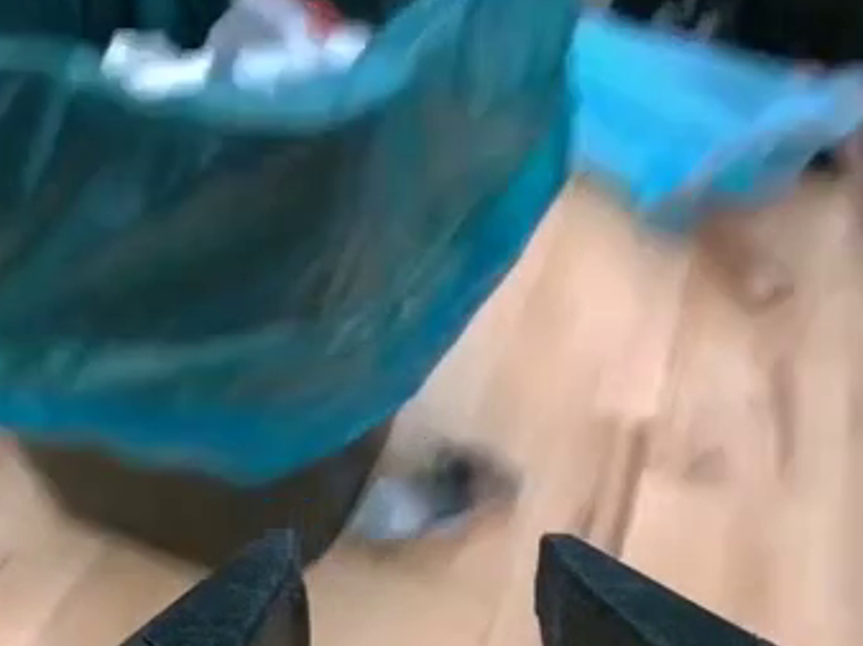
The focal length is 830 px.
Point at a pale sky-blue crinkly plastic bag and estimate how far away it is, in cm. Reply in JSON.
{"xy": [705, 118], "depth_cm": 53.4}
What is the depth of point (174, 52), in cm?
35.2
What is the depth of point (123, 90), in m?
0.17
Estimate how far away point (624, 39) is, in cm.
60.4
